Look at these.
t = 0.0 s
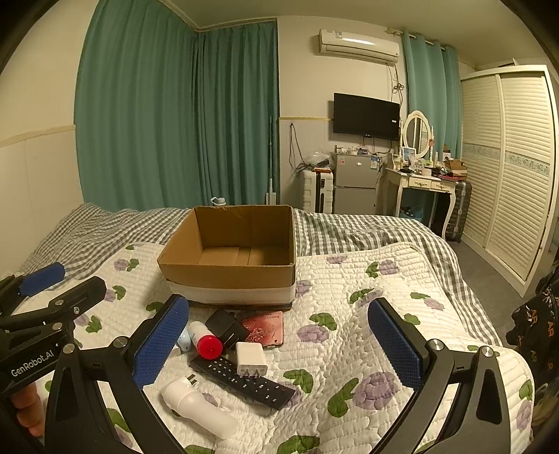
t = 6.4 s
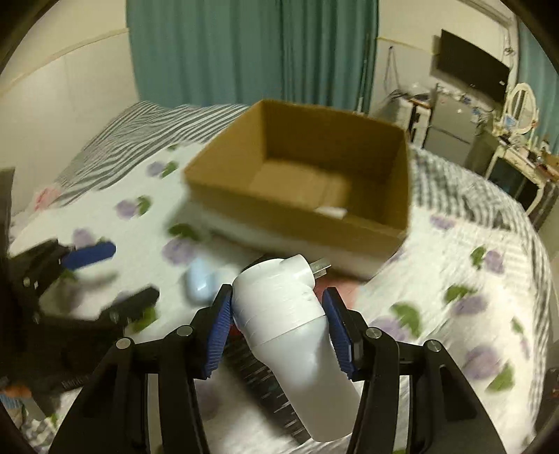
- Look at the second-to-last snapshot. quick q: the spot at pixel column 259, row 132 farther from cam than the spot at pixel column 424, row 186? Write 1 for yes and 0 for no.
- 1
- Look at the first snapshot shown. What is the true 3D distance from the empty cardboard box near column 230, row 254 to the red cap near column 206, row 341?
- Around 0.248 meters.
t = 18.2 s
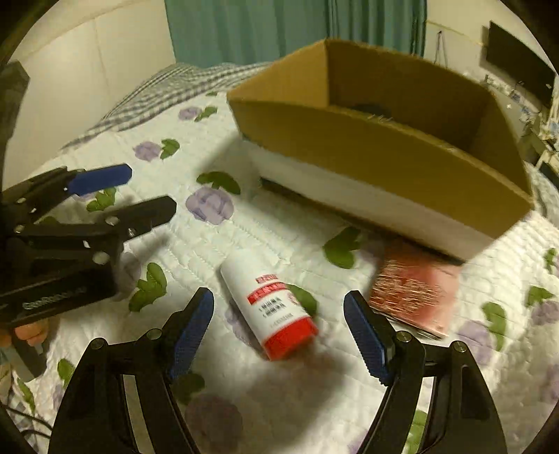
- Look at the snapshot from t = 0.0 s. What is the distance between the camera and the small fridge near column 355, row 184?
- Looks like 1.845 meters.
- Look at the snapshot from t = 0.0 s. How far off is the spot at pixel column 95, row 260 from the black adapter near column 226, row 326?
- Straight line: 0.381 meters.
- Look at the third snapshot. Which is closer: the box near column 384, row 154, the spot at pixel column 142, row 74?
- The box near column 384, row 154 is closest.
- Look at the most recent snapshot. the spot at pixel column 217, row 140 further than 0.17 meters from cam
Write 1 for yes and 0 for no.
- 1
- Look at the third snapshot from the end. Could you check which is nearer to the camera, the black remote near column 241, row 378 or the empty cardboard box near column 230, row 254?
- The black remote is in front.
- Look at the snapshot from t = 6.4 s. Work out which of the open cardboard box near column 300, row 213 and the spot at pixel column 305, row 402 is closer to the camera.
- The spot at pixel column 305, row 402 is in front.
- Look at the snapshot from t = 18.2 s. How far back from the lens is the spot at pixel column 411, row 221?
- Close to 0.139 meters.
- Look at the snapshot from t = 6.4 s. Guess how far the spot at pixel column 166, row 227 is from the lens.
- It's 0.286 meters away.
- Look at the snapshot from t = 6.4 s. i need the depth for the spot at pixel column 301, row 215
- Close to 0.180 meters.
